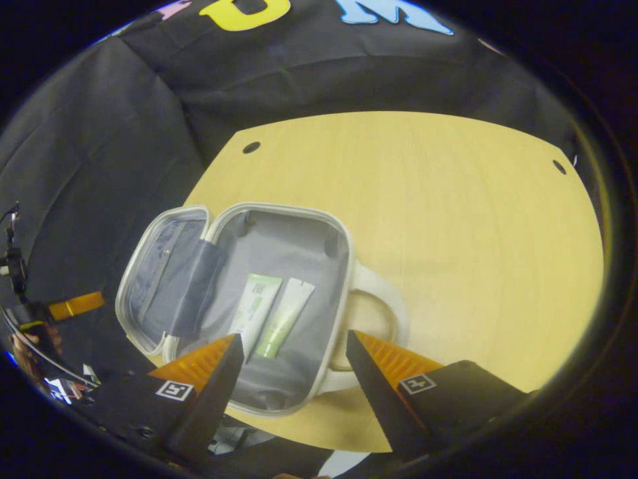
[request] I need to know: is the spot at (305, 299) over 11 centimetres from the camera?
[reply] Yep
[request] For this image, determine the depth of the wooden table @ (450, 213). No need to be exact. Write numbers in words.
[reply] Twenty-seven centimetres
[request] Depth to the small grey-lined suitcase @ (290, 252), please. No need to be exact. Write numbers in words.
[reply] Twenty-eight centimetres
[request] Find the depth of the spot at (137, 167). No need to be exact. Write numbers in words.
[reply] Fifty-nine centimetres
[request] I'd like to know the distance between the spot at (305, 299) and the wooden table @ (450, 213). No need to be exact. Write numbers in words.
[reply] Twenty-four centimetres
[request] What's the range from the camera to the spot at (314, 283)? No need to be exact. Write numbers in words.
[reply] Twenty-five centimetres
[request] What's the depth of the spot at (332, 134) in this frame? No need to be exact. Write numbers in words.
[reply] Forty-five centimetres
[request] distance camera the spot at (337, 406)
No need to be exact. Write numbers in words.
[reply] Seventeen centimetres
